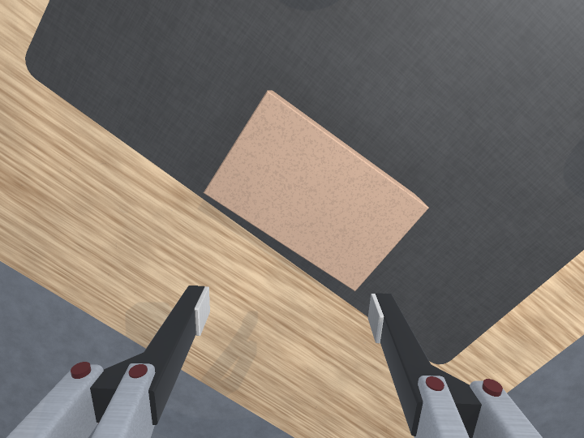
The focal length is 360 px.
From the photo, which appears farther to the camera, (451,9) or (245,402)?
(245,402)

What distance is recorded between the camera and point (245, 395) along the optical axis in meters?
0.395

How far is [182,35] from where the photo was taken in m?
0.274

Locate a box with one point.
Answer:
[314,192]

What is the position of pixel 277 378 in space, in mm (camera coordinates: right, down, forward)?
(-15, 172, 384)

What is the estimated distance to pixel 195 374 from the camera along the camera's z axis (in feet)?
1.272

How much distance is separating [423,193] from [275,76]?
15.8 centimetres

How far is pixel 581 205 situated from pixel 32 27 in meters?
0.471

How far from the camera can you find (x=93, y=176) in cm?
31.7

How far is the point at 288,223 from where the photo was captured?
282mm

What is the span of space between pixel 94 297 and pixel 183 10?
0.279 meters

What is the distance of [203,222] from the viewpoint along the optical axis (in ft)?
1.072

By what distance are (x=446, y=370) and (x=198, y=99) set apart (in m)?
0.357

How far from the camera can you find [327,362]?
0.374m

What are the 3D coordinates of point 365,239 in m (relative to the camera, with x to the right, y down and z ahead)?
(0.058, 0.016, 0.283)

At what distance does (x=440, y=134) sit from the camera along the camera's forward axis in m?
0.290

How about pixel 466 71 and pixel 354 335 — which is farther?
pixel 354 335

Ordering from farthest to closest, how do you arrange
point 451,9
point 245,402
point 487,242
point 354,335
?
1. point 245,402
2. point 354,335
3. point 487,242
4. point 451,9
